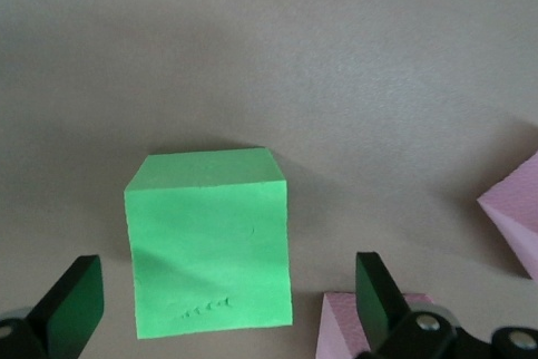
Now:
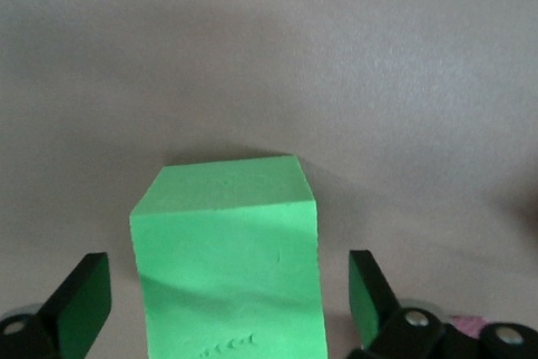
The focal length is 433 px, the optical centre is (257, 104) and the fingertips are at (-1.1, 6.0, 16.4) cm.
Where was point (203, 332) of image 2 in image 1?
[185, 295]
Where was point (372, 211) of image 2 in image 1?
[333, 199]
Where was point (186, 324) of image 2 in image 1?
[170, 288]
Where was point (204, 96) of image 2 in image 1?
[186, 92]
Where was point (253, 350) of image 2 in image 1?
[228, 311]
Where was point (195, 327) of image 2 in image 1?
[178, 290]
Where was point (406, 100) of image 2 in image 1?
[364, 102]
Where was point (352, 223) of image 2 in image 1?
[315, 209]
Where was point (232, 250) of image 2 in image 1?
[213, 223]
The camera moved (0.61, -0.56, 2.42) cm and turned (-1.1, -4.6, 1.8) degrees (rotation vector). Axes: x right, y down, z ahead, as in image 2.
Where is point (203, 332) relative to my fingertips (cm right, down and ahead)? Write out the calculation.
Match in image 1: (185, 295)
Lens distortion: small
With the camera's turn undone = (185, 295) rotated by (1.1, 4.6, -1.8) degrees = (227, 285)
Parallax in y = 285 - 332 = -47 px
Pixels from centre = 285 - 104 = 181 px
Depth = (focal length * move down - pixels from centre * move ahead) / parallax = (433 * (-0.56) - 181 * 2.42) / (-47) = (-242.48 - 438.02) / (-47) = -680.5 / (-47) = 14.5 cm
Right of the camera = (x - centre x) * depth / focal length = (203 - 257) * 14.5 / 433 = -1.8 cm
Down from the camera = (y - centre y) * depth / focal length = (332 - 104) * 14.5 / 433 = 7.6 cm
Offset = (right, down, depth) - fingertips = (-1.8, 7.6, 14.5) - (-1.1, 6.0, 16.4) = (-0.7, 1.6, -1.9) cm
Between the fingers? maybe
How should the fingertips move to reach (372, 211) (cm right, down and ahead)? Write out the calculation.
Match in image 1: (333, 199)
Lens distortion: small
With the camera's turn undone = (333, 199) rotated by (1.1, 4.6, -1.8) degrees = (372, 189)
Parallax in y = 189 - 211 = -22 px
Pixels from centre = 189 - 104 = 85 px
Depth = (focal length * move down - pixels from centre * move ahead) / parallax = (433 * (-0.56) - 85 * 2.42) / (-22) = (-242.48 - 205.7) / (-22) = -448.18 / (-22) = 20.4 cm
Right of the camera = (x - centre x) * depth / focal length = (372 - 257) * 20.4 / 433 = 5.4 cm
Down from the camera = (y - centre y) * depth / focal length = (211 - 104) * 20.4 / 433 = 5.0 cm
Offset = (right, down, depth) - fingertips = (5.4, 5.0, 20.4) - (-1.1, 6.0, 16.4) = (6.5, -1.0, 4.0) cm
Between the fingers? no
